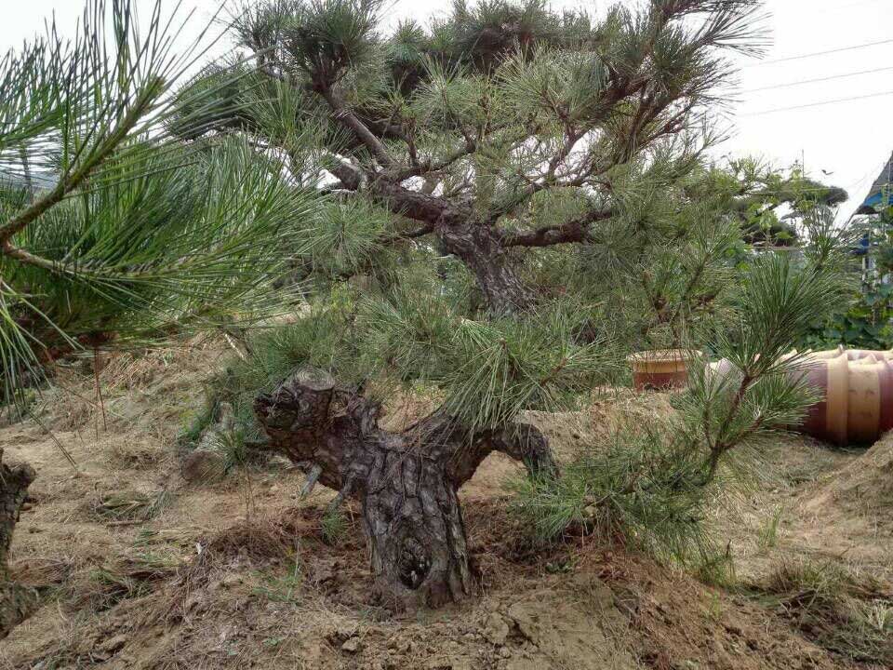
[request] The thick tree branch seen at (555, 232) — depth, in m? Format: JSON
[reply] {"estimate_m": 3.89}
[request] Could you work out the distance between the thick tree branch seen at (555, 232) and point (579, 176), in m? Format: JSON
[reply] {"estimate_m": 0.32}
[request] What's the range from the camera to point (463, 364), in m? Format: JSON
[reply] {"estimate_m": 2.95}
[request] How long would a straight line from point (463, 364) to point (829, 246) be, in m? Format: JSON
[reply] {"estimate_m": 1.17}
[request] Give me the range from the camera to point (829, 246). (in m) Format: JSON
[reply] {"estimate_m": 2.59}
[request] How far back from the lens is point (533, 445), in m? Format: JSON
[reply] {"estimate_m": 3.40}
